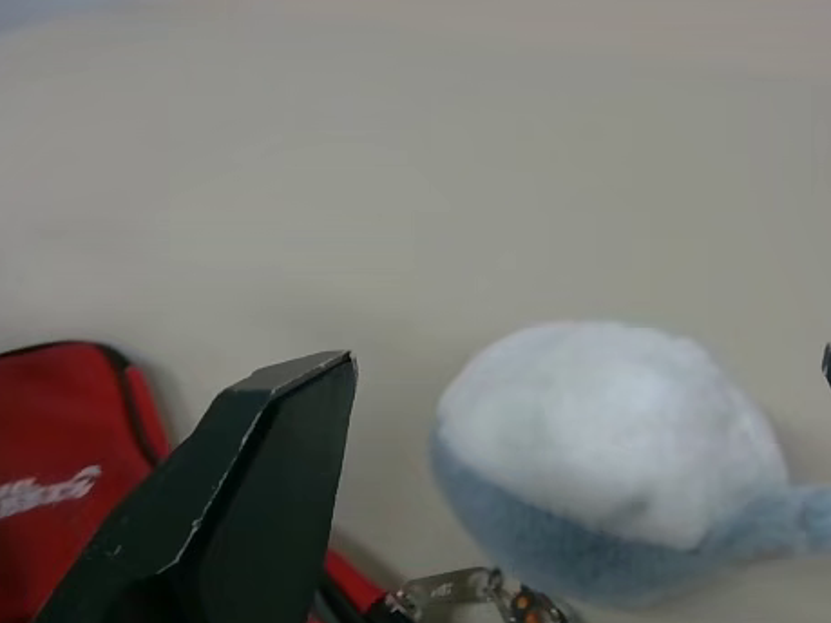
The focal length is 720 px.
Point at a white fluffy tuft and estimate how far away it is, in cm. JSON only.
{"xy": [614, 426], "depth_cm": 14.3}
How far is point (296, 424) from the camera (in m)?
0.080
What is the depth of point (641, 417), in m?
0.142
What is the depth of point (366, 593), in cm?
17.4
